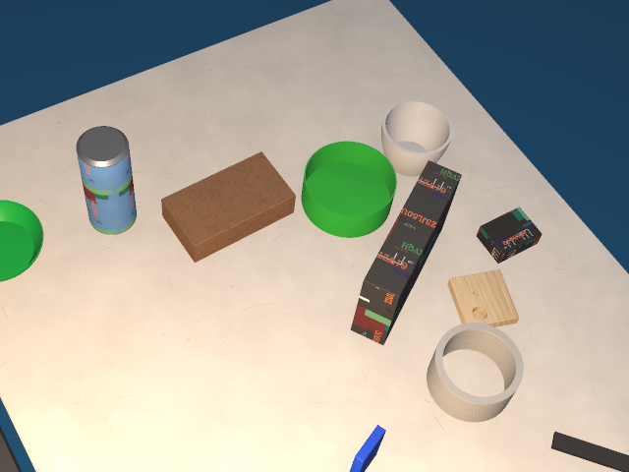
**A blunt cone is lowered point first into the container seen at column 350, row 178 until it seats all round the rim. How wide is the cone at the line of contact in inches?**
4.1 inches

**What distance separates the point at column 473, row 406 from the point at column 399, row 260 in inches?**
6.5 inches

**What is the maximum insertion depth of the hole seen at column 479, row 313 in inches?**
0.4 inches

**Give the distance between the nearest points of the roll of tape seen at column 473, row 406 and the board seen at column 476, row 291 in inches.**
0.5 inches

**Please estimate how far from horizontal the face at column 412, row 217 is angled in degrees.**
0 deg

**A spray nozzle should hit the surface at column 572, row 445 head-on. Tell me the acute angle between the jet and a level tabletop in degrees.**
90 deg

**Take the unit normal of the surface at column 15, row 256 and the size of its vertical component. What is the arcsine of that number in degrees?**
90 deg

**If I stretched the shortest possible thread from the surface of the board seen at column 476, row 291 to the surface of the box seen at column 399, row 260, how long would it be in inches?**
1.3 inches

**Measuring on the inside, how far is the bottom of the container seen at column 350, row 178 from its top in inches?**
1.5 inches

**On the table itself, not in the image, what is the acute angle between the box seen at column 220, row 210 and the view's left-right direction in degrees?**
34 deg

